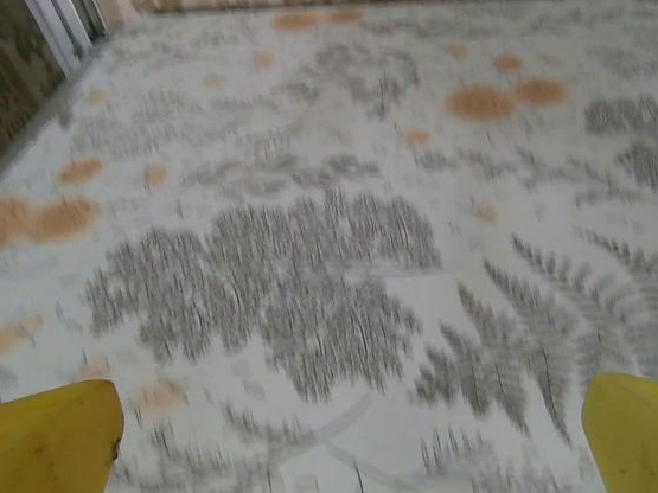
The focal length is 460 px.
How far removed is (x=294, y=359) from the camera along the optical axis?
0.18 meters

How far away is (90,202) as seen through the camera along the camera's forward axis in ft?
0.80

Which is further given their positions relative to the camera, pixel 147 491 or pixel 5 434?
pixel 147 491

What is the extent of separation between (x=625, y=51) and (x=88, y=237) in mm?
355

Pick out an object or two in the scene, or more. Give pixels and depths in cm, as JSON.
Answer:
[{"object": "blurred fern-and-flower tablecloth", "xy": [315, 268], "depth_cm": 20.3}]

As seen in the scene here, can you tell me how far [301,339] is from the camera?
18.1cm

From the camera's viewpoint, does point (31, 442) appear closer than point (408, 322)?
Yes

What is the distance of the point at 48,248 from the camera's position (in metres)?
0.23

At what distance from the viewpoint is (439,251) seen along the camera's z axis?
0.668ft

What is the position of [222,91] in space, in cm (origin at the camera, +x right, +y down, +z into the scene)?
(-7.1, -10.4, 30.8)

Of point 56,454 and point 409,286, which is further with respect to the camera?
point 409,286

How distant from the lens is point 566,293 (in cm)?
18.4

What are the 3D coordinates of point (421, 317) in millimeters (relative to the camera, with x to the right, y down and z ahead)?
(37, 28, 183)

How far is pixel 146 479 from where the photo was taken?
0.15m

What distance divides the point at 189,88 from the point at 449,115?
0.578ft

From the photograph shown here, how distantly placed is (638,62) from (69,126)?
37.5 centimetres

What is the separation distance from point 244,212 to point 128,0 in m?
0.32

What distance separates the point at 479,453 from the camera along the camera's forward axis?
0.15 meters
